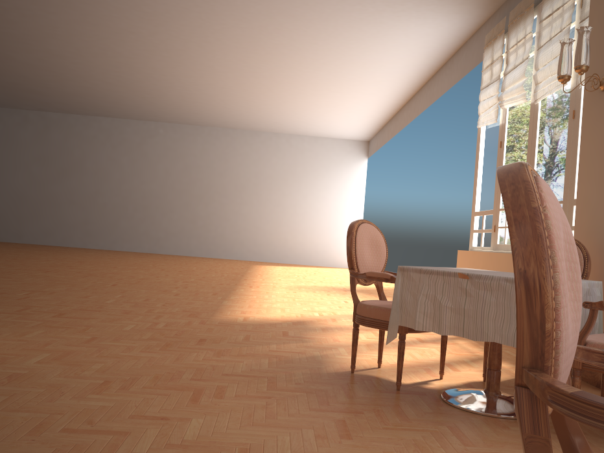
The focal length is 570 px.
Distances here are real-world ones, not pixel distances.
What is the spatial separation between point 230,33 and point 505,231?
5494 millimetres

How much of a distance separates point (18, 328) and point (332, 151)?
14.4 m

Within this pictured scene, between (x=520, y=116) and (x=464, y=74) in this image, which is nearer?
(x=520, y=116)

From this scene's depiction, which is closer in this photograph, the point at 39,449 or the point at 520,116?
the point at 39,449

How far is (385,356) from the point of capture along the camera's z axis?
4019 millimetres

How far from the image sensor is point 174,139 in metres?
17.6

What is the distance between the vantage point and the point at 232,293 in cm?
756

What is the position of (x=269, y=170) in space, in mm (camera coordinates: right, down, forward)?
(-987, -1736, 17732)

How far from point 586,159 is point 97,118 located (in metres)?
16.1

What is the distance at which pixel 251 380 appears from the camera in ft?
10.1

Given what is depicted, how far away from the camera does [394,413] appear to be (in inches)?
105

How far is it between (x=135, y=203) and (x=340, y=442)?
16237 mm

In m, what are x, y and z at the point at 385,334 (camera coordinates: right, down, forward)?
(0.74, 0.95, 5.06)

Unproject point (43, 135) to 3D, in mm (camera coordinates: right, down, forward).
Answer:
(-7759, -2726, 17439)

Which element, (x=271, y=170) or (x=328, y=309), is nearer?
(x=328, y=309)

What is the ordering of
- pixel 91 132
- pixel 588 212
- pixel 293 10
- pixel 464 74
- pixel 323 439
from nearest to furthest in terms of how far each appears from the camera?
pixel 323 439 → pixel 588 212 → pixel 293 10 → pixel 464 74 → pixel 91 132

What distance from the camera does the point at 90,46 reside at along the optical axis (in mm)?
10669

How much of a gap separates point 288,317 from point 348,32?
507 centimetres

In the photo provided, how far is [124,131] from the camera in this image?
17551 mm

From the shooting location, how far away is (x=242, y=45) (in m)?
9.87

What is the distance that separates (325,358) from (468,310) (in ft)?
4.56

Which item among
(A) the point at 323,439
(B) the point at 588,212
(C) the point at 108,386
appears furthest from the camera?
(B) the point at 588,212

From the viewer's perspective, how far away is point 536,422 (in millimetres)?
797
